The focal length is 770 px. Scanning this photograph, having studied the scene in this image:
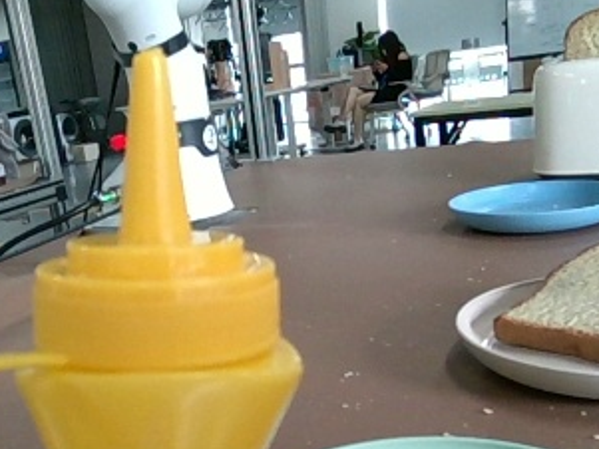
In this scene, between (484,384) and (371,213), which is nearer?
(484,384)

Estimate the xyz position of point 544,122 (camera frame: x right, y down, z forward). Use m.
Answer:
(0.330, -0.135, 1.100)

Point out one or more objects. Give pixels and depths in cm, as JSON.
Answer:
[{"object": "yellow squeeze bottle", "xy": [158, 410], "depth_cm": 10.3}]

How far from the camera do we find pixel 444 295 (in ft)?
2.233

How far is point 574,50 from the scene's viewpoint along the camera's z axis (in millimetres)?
1105

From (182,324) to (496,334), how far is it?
1.540 ft

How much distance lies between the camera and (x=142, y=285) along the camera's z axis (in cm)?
10.6

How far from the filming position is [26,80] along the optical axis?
205.9 centimetres

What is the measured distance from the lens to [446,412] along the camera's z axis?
46.0cm

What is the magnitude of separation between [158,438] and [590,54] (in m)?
1.101

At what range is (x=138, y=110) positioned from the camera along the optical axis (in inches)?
4.68

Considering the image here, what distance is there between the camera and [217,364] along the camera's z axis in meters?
0.108

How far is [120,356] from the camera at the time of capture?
0.105 metres

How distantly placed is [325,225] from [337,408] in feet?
1.821

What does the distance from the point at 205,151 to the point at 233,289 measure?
1.026 m

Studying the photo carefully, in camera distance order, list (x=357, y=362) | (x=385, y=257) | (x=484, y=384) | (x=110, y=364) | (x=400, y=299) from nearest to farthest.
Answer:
(x=110, y=364), (x=484, y=384), (x=357, y=362), (x=400, y=299), (x=385, y=257)

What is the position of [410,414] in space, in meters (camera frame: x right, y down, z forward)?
(0.067, 0.115, 0.462)

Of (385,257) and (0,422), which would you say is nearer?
(0,422)
